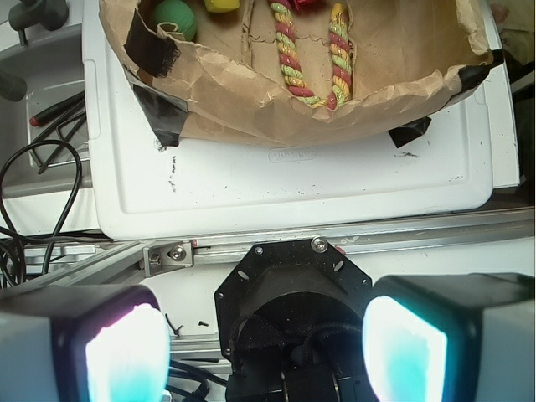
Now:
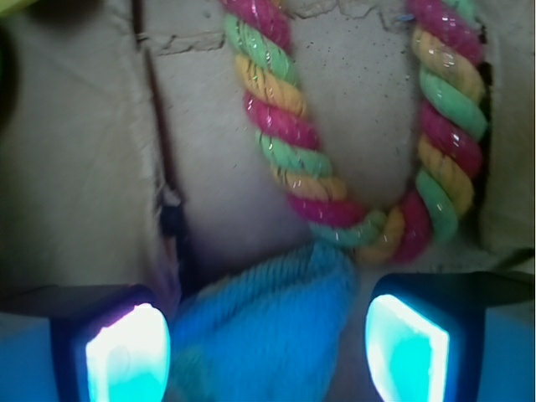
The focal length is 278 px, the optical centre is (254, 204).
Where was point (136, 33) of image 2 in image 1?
[248, 33]
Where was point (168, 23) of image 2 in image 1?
[258, 33]
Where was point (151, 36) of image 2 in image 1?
[252, 35]
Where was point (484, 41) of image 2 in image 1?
[351, 47]
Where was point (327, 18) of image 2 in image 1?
[306, 40]
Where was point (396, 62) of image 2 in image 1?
[326, 54]
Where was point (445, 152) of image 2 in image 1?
[339, 76]
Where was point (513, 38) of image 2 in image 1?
[363, 48]
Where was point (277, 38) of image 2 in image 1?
[292, 40]
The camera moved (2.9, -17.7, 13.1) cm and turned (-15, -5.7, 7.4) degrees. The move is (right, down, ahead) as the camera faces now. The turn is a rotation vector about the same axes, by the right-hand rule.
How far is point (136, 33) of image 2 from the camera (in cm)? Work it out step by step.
Same point in image 1: (248, 33)
Lens distortion: too large to triangulate
Depth by eye ≈ 8.3 cm
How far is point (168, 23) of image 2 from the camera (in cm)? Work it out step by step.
Same point in image 1: (258, 33)
Lens distortion: too large to triangulate
Depth by eye ≈ 8.2 cm
